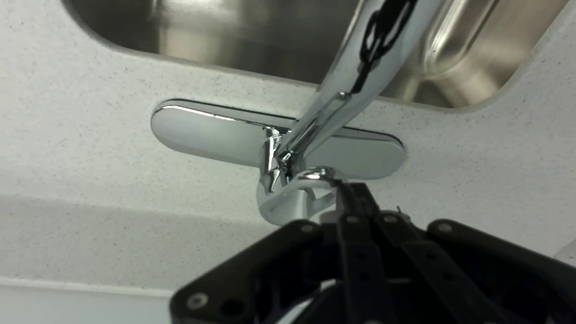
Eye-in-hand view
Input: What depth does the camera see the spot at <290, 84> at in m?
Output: Roughly 0.30m.
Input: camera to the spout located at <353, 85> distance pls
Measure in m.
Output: Looks like 0.15m.
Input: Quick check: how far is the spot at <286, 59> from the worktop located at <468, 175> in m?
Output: 0.25m
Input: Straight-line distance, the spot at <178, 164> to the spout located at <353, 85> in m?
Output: Roughly 0.26m in a straight line.
